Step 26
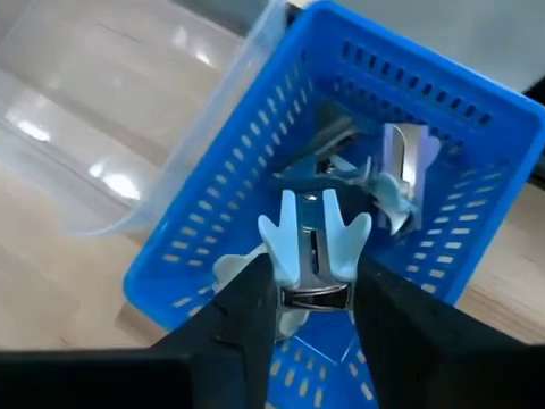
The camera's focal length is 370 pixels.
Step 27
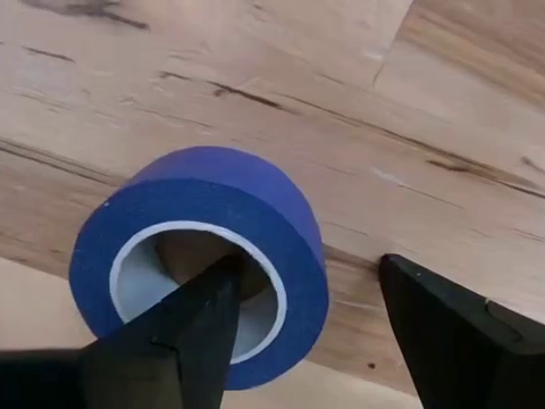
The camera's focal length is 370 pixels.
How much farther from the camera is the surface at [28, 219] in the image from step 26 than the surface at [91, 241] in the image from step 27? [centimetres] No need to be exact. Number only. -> 14
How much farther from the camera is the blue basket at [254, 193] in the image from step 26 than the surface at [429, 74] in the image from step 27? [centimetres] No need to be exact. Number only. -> 11
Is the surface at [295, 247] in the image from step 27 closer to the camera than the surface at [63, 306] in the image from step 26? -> Yes
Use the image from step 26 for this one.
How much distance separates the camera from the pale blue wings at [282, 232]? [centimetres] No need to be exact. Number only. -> 11
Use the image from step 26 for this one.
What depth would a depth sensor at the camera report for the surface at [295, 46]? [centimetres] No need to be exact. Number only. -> 16
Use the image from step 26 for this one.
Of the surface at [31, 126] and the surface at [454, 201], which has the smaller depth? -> surface at [454, 201]
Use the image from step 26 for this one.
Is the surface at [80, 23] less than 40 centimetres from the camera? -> Yes
